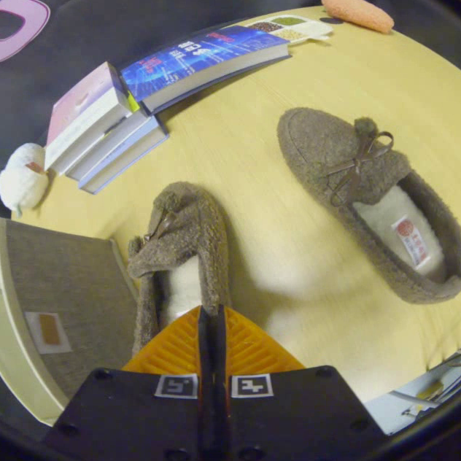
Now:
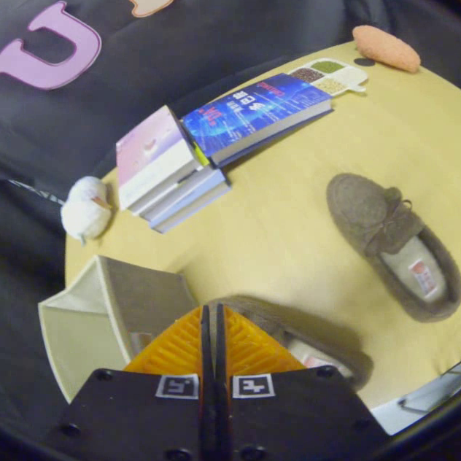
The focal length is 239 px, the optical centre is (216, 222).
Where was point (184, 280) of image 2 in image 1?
[115, 246]
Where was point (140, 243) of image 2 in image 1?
[73, 208]
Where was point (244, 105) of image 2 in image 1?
[188, 52]
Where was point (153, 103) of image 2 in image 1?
[95, 63]
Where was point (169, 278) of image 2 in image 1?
[95, 244]
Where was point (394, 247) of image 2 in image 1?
[373, 194]
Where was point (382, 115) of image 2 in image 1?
[347, 63]
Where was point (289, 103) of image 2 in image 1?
[239, 47]
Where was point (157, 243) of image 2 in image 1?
[88, 205]
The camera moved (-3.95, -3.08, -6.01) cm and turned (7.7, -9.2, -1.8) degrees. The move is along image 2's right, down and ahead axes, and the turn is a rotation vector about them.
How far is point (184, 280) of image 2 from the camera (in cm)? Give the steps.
In image 1: (115, 246)
Lens distortion: too large to triangulate
Estimated depth ≈ 38.0 cm
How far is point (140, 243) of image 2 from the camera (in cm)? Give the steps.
In image 1: (73, 208)
Lens distortion: too large to triangulate
Estimated depth ≈ 48.4 cm
